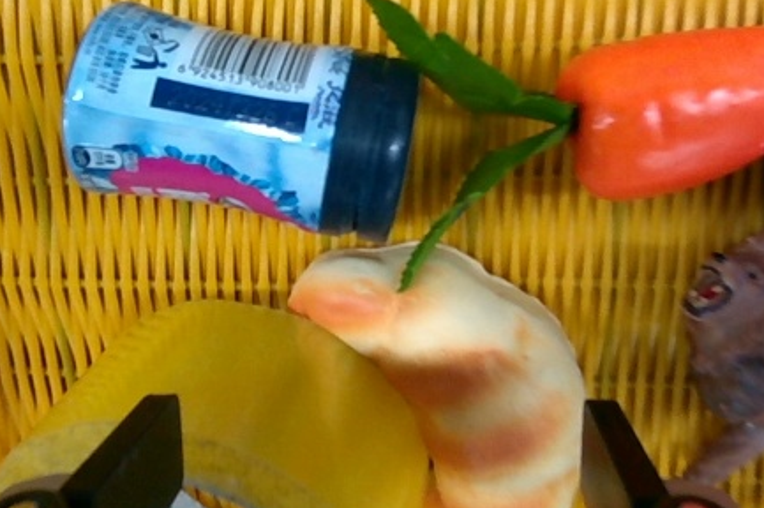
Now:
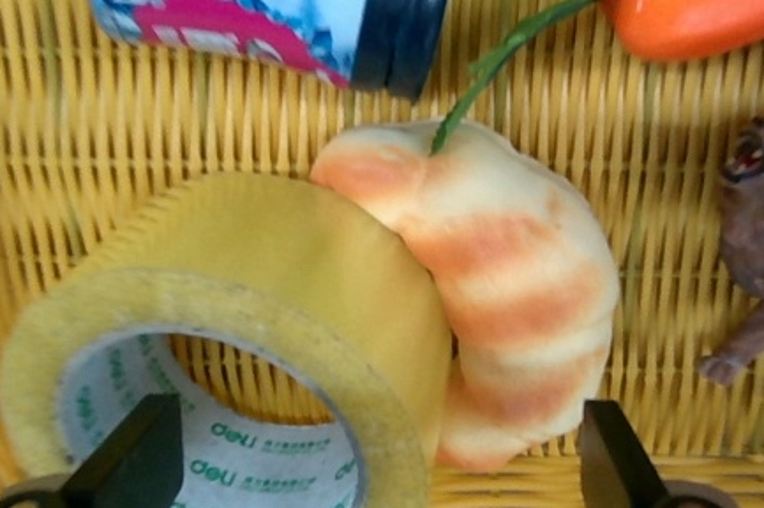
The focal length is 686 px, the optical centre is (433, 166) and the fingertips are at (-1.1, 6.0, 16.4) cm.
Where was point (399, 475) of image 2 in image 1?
out of view
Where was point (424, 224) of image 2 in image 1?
[396, 356]
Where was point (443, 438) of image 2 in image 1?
out of view
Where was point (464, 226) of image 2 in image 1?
[434, 359]
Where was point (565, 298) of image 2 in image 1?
[533, 430]
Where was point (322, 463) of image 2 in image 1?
out of view
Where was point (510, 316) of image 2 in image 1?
[481, 443]
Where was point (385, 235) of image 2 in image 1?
[360, 363]
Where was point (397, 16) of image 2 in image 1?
[360, 174]
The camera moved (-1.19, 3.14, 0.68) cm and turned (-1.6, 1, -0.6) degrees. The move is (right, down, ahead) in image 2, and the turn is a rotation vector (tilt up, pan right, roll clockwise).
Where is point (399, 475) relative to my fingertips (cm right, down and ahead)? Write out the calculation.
Same point in image 1: out of view, so can't triangulate
Depth by eye ≈ 16.2 cm
Right of the camera = (x - centre x) * depth / focal length = (399 - 433) * 16.2 / 686 = -0.8 cm
Down from the camera = (y - centre y) * depth / focal length = (475 - 166) * 16.2 / 686 = 7.3 cm
From the fingertips = (right, down, depth) - fingertips = (-0.8, 7.3, 16.2) - (-1.1, 6.0, 16.4) = (0.3, 1.3, -0.2) cm
Would the fingertips close on that exact spot? maybe
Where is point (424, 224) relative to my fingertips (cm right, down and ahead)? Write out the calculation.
Same point in image 1: (396, 356)
Lens distortion: small
With the camera's turn undone = (396, 356) rotated by (1.6, -1, 0.6) degrees = (382, 335)
Shift in y = 335 - 224 = 111 px
Pixels from centre = 335 - 166 = 169 px
Depth = (focal length * move down - pixels from centre * move ahead) / shift = (686 * 3.14 - 169 * 0.68) / 111 = (2154.04 - 114.92) / 111 = 2039.12 / 111 = 18.4 cm
Right of the camera = (x - centre x) * depth / focal length = (424 - 433) * 18.4 / 686 = -0.2 cm
Down from the camera = (y - centre y) * depth / focal length = (224 - 166) * 18.4 / 686 = 1.6 cm
From the fingertips = (right, down, depth) - fingertips = (-0.2, 1.6, 18.4) - (-1.1, 6.0, 16.4) = (0.9, -4.4, 2.0) cm
Would the fingertips close on that exact spot? no
